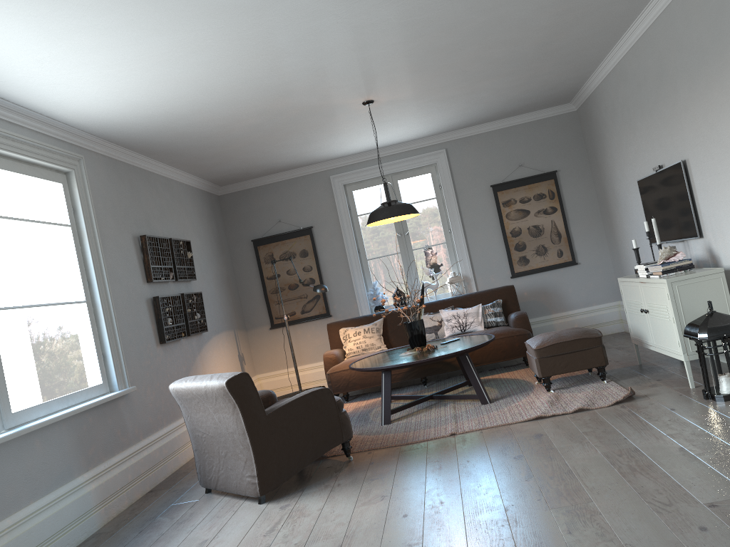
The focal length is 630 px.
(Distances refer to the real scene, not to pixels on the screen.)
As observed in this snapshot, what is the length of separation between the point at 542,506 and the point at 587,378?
8.48 ft

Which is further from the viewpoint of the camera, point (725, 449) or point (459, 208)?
point (459, 208)

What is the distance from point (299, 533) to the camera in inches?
125

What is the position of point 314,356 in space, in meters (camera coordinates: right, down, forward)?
(-0.62, 1.07, 7.79)

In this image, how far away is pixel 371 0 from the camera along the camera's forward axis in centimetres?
363

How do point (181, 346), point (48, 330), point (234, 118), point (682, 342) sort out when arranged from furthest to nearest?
point (48, 330) → point (181, 346) → point (234, 118) → point (682, 342)

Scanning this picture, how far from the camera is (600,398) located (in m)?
4.47

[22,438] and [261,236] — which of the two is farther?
[261,236]

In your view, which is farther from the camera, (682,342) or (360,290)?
(360,290)

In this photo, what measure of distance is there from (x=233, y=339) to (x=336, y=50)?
4.05 metres

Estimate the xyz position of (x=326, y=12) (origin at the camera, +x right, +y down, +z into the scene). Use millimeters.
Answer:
(-221, -1489, 3661)

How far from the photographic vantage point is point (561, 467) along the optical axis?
329 centimetres

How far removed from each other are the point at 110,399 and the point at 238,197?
3.96 meters

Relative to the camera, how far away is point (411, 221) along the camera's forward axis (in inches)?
303

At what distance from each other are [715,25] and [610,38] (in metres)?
1.42

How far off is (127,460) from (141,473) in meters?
0.18

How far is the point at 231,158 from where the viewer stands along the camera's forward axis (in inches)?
258

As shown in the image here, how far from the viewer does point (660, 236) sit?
5553 mm

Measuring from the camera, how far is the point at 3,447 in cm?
338

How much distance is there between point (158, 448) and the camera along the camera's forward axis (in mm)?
4945

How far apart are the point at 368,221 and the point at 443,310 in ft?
5.72

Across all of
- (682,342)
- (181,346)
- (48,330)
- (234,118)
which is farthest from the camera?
(48,330)

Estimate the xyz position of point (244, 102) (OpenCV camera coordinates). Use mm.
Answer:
(-941, -1297, 4922)
